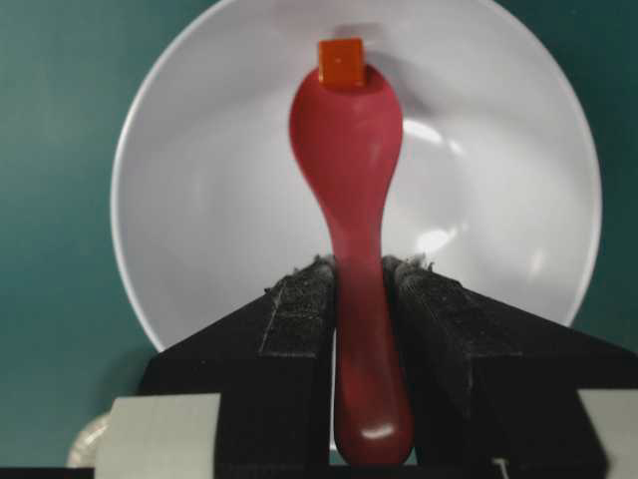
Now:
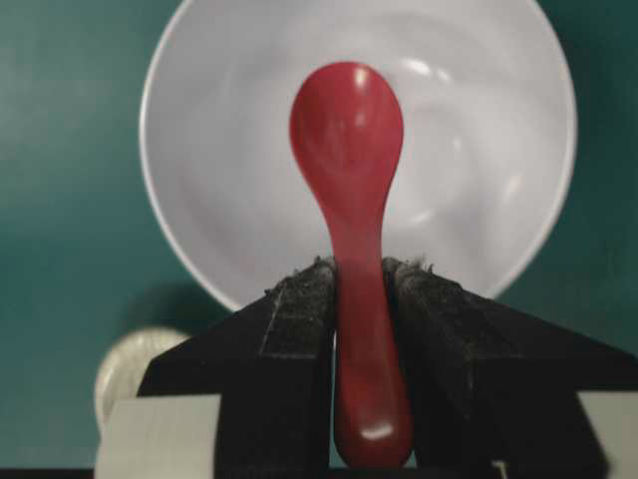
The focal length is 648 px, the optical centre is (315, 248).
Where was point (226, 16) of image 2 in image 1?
[211, 72]
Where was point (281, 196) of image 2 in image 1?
[271, 261]
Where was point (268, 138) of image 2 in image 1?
[257, 198]
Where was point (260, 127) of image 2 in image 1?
[248, 186]
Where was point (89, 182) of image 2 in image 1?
[61, 236]
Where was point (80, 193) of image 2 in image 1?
[52, 248]
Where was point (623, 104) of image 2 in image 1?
out of view
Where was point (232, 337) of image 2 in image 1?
on the gripper
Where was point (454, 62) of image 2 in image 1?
[462, 121]
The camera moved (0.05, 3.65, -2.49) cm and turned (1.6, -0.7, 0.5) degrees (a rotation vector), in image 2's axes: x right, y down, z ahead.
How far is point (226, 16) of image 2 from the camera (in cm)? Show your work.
Match in image 1: (211, 72)
Lens distortion: small
Corrected for the turn = (211, 72) rotated by (-1.6, 0.7, -0.5) degrees = (218, 92)
Parallax in y = 92 - 16 = 76 px
Pixels from centre = 92 - 248 = -156 px
Depth = (focal length · move down - pixels from centre · move ahead) / parallax = (648 · 3.65 - (-156) · (-2.49)) / 76 = (2365.2 - 388.44) / 76 = 1976.76 / 76 = 26.0 cm
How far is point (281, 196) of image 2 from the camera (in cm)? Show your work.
Match in image 1: (271, 261)
Lens distortion: small
Corrected for the turn = (271, 261) rotated by (-1.6, 0.7, -0.5) degrees = (279, 279)
Parallax in y = 279 - 196 = 83 px
Pixels from centre = 279 - 248 = 31 px
Depth = (focal length · move down - pixels from centre · move ahead) / parallax = (648 · 3.65 - 31 · (-2.49)) / 83 = (2365.2 - (-77.19)) / 83 = 2442.39 / 83 = 29.4 cm
